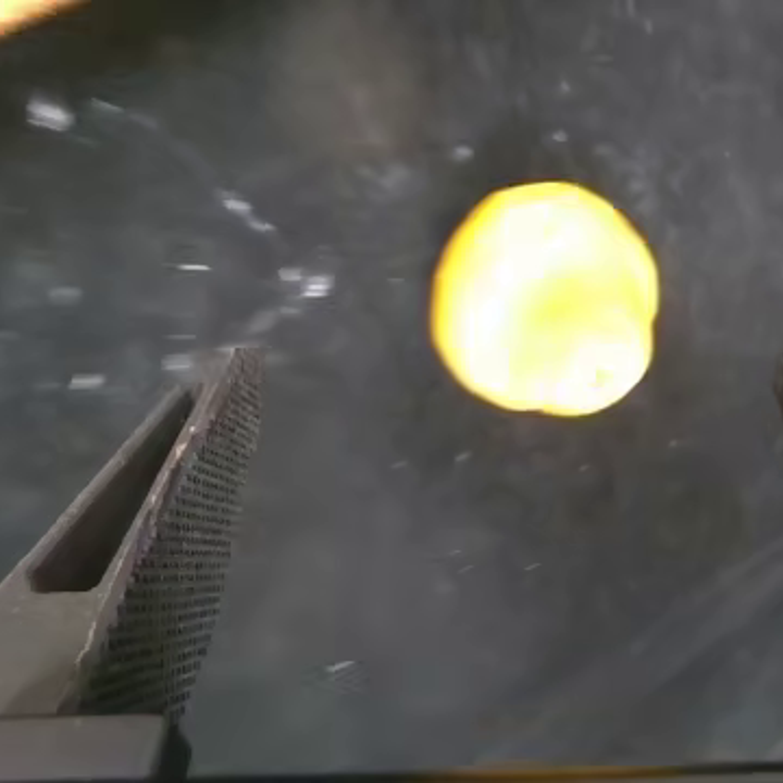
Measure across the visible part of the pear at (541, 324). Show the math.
True span ≈ 7.1 cm
Edge pixels: (532, 411), (556, 182)
Span in the image = √((556 − 532)² + (411 − 182)²) = 230 px
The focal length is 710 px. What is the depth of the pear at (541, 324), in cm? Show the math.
Depth = focal length × true span ÷ span in the image = 710 × 7.1 ÷ 230 = 21.9 cm
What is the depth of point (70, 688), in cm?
6.5
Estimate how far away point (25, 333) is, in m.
0.215
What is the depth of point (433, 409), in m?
0.260
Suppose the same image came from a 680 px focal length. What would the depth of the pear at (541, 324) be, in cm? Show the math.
Depth = focal length × true span ÷ span in the image = 680 × 7.1 ÷ 230 = 21.0 cm
